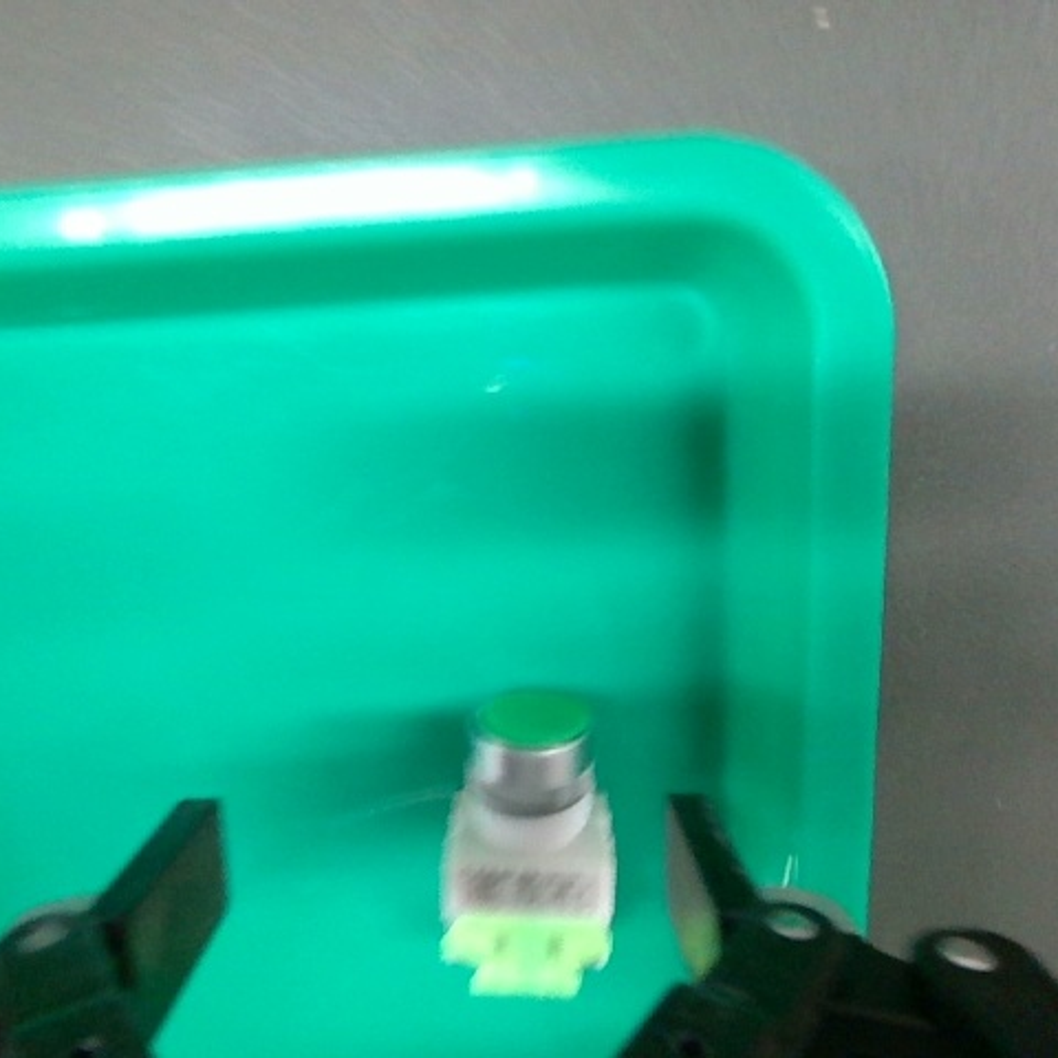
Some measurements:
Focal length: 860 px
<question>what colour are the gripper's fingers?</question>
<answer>the gripper's fingers are mostly black.</answer>
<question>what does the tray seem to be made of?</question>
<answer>smooth, shiny plastic</answer>
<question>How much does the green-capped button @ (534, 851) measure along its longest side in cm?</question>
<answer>6.8 cm</answer>
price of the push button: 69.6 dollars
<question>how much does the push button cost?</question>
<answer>69.6 dollars</answer>
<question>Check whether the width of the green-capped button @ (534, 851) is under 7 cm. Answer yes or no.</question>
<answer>Yes</answer>
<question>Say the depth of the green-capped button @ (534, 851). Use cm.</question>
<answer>18.7 cm</answer>
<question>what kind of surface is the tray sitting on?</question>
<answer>a plain grey surface</answer>
